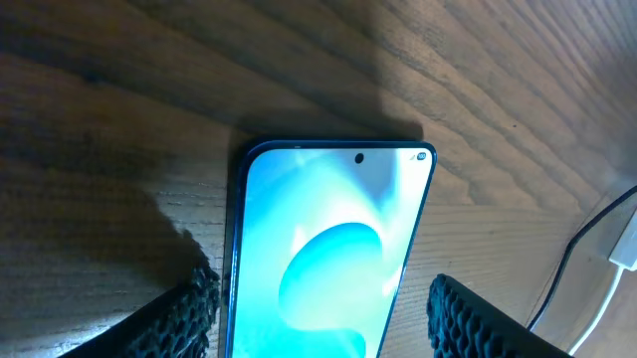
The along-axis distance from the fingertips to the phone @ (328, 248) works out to 0.6 inches.
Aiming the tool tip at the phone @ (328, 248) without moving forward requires 0.1 inches right and 0.2 inches up.
